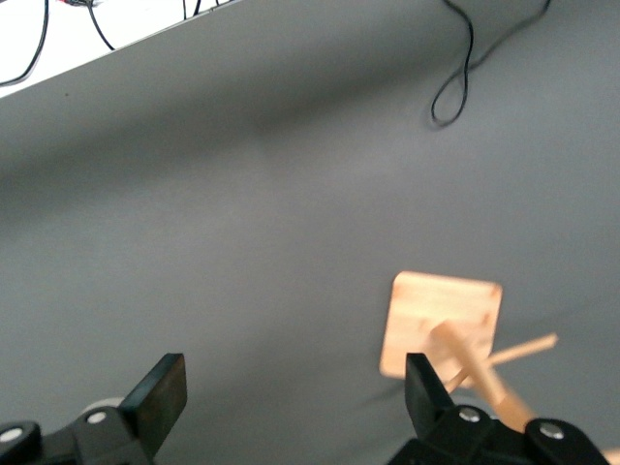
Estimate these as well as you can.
How far does point (x=105, y=387) lie from the point of view of this shot? (in mm) Return JSON. Answer: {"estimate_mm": 612}
How far does point (x=525, y=207) lie from the point of view of this shot? (in mm) Return JSON. Answer: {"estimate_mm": 555}
How far does point (x=557, y=69) lie from the point of view of this shot? (in mm) Return JSON. Answer: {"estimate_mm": 537}
How far does point (x=21, y=101) lie from the point of view of this shot? (in mm) Return JSON. Answer: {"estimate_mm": 579}
